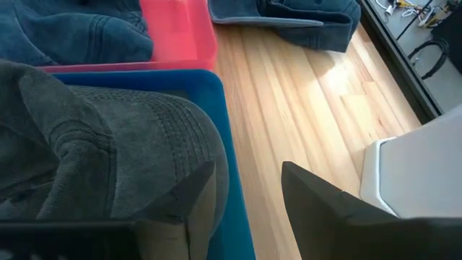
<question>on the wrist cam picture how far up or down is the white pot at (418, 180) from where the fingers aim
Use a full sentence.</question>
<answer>Measured in the wrist cam image, the white pot at (418, 180)'s vertical distance from the end effector's aim line is 51 mm down.</answer>
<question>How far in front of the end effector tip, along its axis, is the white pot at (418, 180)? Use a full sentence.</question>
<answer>In the gripper's forward direction, the gap from the tips to the white pot at (418, 180) measures 72 mm.</answer>
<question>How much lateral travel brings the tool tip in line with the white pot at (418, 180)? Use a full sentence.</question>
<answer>The sideways correction needed to align the end effector with the white pot at (418, 180) is 148 mm right.</answer>
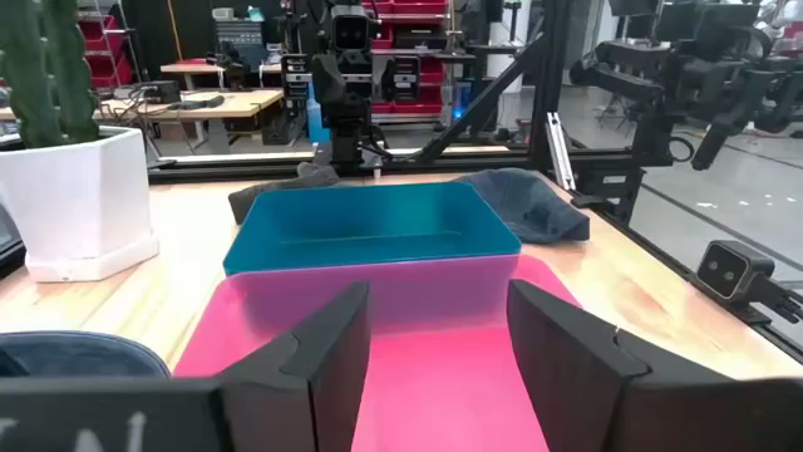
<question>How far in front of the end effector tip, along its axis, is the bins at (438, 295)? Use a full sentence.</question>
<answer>In the gripper's forward direction, the gap from the tips to the bins at (438, 295) measures 216 mm.</answer>
